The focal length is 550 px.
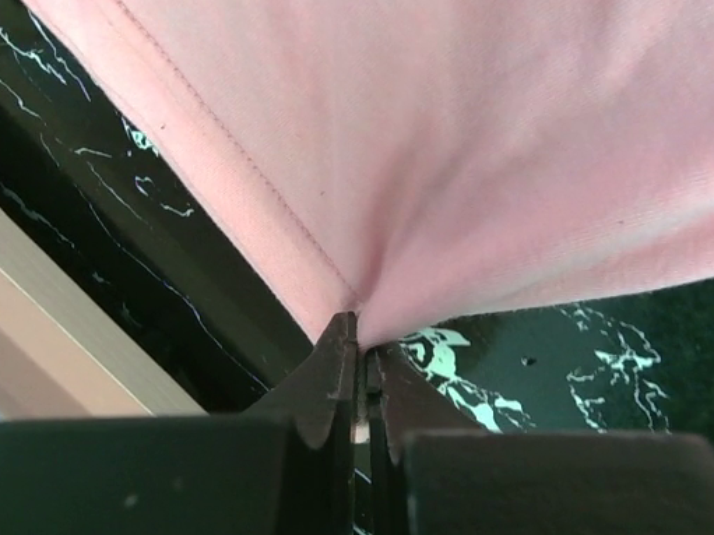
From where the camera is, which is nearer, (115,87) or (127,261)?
(115,87)

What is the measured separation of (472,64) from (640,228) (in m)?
0.04

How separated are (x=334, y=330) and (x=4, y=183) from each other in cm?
16.7

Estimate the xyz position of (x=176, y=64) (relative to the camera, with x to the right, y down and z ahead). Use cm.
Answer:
(-4.4, -5.0, 13.4)

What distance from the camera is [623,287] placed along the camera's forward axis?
10.8 cm

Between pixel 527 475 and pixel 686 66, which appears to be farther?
pixel 686 66

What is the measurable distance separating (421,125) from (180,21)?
63 mm

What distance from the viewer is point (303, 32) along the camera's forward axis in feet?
0.36

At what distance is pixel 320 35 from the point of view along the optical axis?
110mm

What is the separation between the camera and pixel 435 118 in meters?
0.11

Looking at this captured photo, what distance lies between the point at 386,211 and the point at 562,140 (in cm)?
4.3

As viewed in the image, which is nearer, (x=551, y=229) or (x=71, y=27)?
(x=551, y=229)

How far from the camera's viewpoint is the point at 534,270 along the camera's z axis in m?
0.11

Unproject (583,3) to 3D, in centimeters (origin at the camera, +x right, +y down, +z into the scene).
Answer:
(3.6, -4.2, 8.4)

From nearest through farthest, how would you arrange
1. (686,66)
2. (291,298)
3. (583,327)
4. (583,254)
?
(686,66) → (583,254) → (583,327) → (291,298)

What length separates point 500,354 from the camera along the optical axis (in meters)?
0.14

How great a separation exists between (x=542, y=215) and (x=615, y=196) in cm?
1.4

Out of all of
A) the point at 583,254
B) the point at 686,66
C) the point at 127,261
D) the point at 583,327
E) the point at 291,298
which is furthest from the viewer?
the point at 127,261

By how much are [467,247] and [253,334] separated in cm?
10.4

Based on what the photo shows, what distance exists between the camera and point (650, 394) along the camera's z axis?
126mm

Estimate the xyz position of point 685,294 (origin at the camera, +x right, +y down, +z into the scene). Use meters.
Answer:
(0.066, 0.005, 0.107)

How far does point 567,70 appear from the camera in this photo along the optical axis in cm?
9.1

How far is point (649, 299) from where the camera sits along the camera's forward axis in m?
0.11
